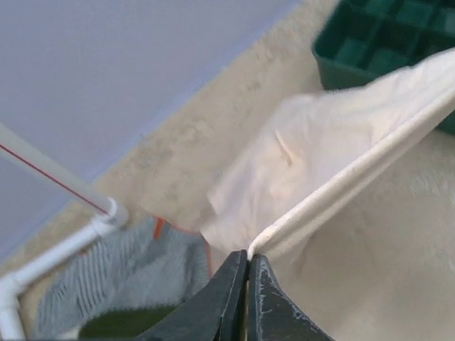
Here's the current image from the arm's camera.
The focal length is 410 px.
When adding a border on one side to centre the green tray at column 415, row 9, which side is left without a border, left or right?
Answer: left
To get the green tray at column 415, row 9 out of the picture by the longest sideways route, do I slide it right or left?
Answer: left
